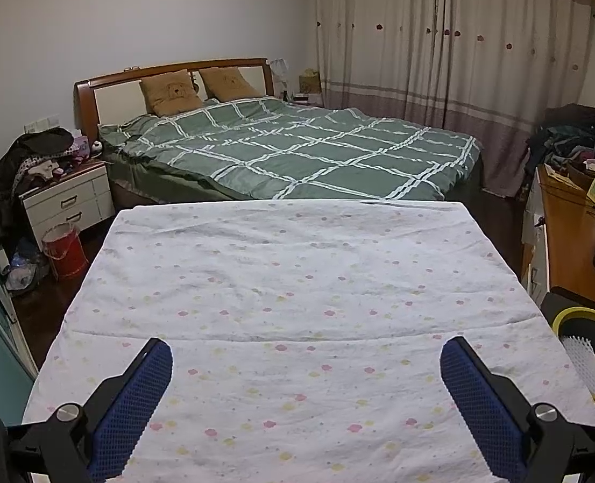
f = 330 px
- Could you estimate how far pixel (514, 223) is from the camera (centimeters)? Tell me briefly.
- 222.0 centimetres.
- Could you estimate how far pixel (155, 348) is from the camera (centimeters)? Tell me briefly.
- 10.0 centimetres.
- Could you estimate how far pixel (367, 238) is from the camera (centimeters)? Tell me briefly.
- 51.0 centimetres.
- Could you estimate how far pixel (333, 148) is from the camera (centimeters)? Tell me briefly.
- 163.0 centimetres.
